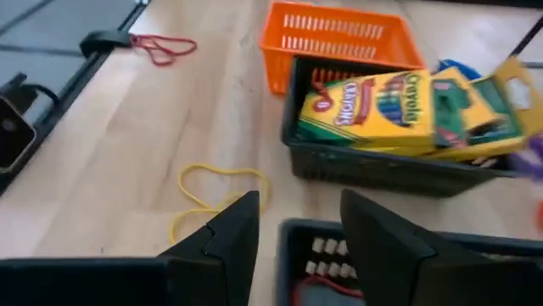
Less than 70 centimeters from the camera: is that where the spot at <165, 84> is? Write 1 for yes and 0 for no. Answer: 1
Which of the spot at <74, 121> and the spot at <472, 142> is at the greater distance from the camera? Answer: spot at <74, 121>
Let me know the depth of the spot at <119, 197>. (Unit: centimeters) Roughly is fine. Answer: 20
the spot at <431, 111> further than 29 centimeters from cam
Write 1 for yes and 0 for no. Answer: 0
